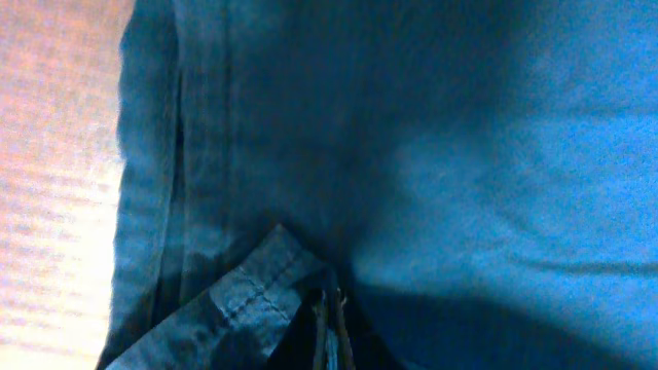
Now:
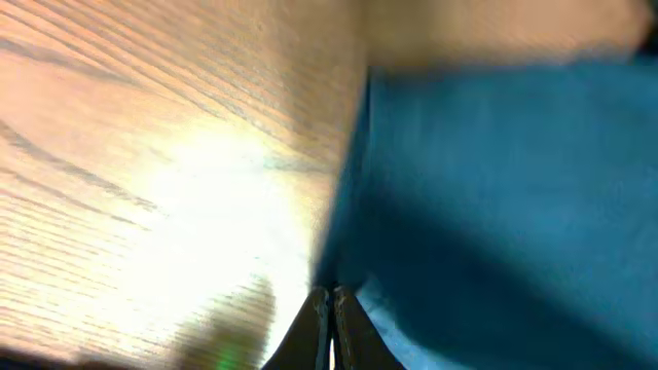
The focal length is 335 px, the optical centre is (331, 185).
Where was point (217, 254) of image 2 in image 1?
out of view
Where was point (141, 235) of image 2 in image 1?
out of view
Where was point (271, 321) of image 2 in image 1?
out of view
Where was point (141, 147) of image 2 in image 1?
out of view
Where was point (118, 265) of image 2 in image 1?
out of view
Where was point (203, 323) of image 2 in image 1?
out of view
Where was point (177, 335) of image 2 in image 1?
out of view
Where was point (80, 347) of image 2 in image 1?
out of view
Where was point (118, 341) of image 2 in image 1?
out of view
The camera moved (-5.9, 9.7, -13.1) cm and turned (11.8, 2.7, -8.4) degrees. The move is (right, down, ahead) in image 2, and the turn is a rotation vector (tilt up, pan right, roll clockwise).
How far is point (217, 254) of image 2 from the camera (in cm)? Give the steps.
Match in image 1: out of view, so can't triangulate
Depth ≈ 23.3 cm
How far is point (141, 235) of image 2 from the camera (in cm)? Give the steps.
Match in image 1: out of view, so can't triangulate
Depth ≈ 22.4 cm
